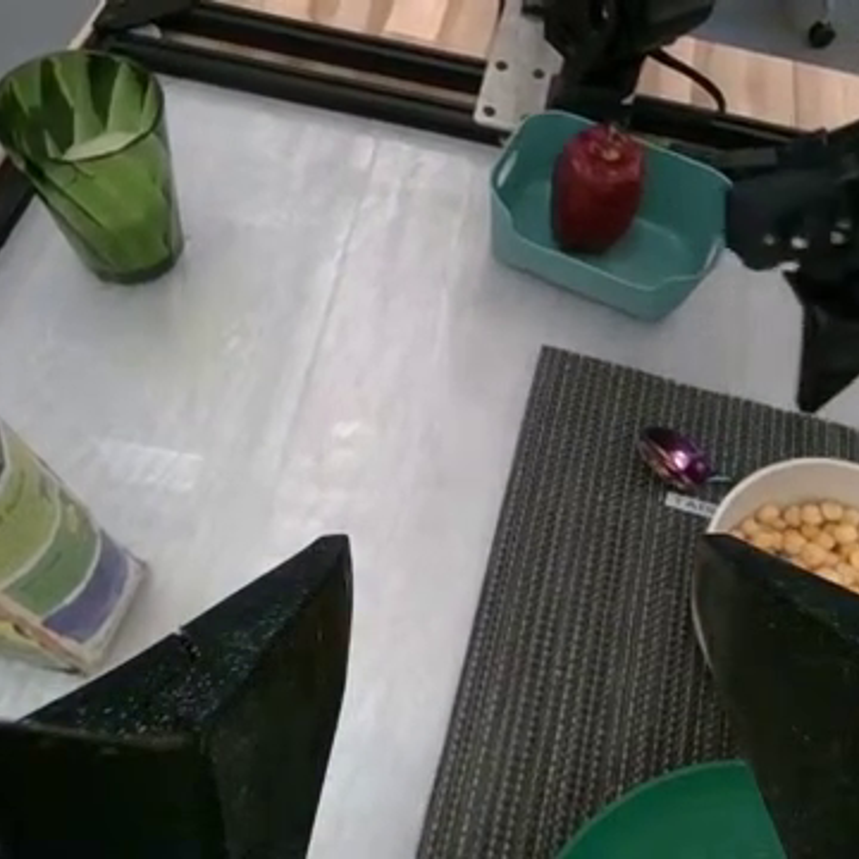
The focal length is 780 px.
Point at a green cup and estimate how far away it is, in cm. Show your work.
Position in the image: (75, 106)
Edge pixels: (44, 200), (164, 120)
Span in the image = √((164 − 44)² + (200 − 120)²) = 144 px
Physical span ≈ 8.0 cm
Depth = focal length × physical span ÷ span in the image = 780 × 8.0 ÷ 144 = 43.3 cm
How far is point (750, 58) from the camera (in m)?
0.68
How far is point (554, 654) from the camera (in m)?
0.41
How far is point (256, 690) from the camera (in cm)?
6.8
